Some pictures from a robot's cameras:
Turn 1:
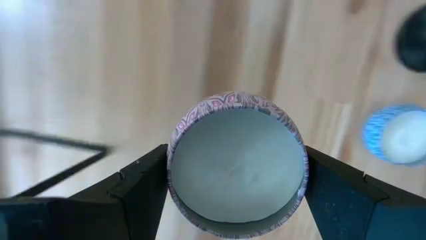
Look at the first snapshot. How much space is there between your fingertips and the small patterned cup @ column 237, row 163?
Approx. 0.015 metres
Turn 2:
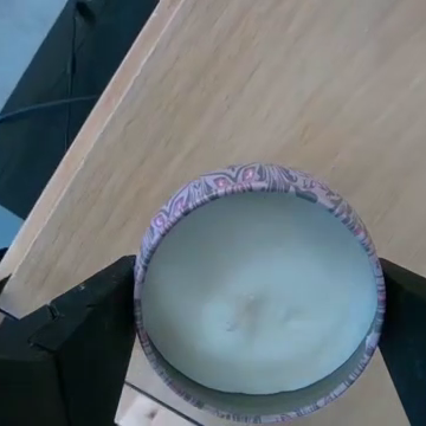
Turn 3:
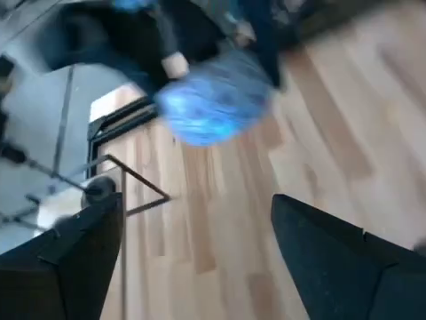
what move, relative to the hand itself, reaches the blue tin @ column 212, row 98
Right: 0.009 metres, up: 0.037 metres and forward: 0.049 metres
